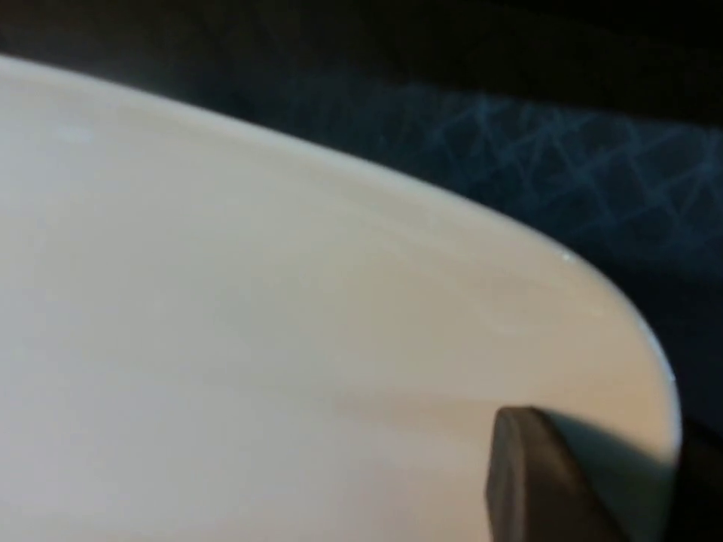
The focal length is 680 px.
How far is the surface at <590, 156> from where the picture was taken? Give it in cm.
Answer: roughly 13.0 centimetres
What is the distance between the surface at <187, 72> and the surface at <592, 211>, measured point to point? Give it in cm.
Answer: roughly 8.4 centimetres
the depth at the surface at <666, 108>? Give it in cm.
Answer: roughly 12.7 centimetres
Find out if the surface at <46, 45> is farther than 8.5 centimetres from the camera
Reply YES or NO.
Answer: YES
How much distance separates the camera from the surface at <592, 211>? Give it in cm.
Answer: roughly 13.0 centimetres
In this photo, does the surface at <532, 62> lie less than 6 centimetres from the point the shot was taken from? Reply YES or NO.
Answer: NO
